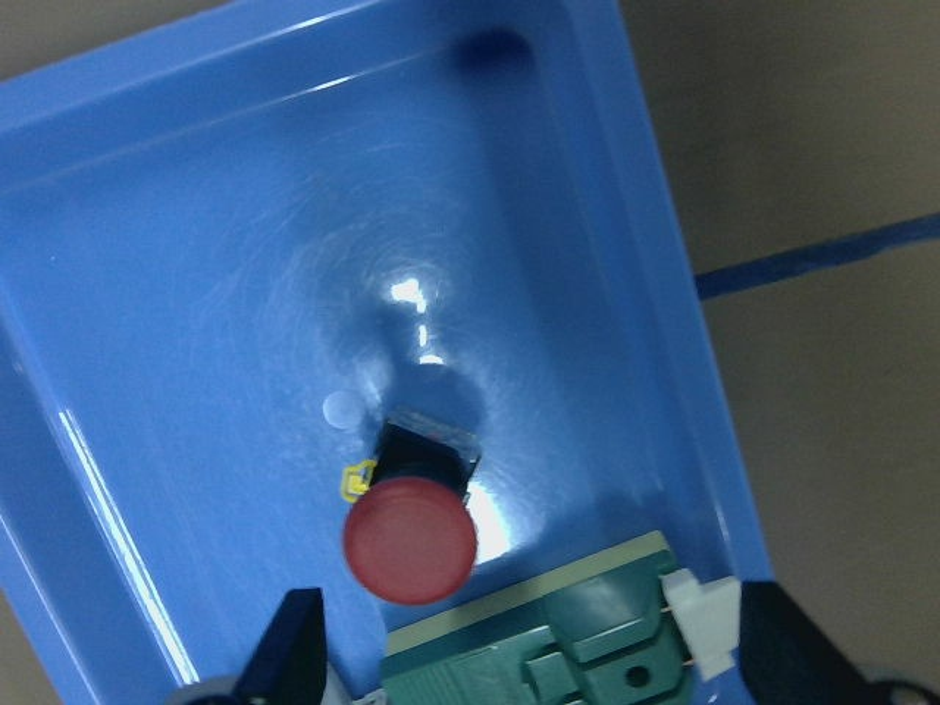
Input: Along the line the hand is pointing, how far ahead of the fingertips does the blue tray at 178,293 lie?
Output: Something like 9.6 centimetres.
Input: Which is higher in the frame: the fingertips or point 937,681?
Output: In the frame, the fingertips appear higher than point 937,681.
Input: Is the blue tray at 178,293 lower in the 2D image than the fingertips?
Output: No.
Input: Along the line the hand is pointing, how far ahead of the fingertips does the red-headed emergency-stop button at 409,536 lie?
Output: Something like 3.1 centimetres.
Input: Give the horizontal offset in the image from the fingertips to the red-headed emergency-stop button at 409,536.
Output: Something like 3.1 centimetres left.
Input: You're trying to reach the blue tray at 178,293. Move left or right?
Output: Hmm, left.
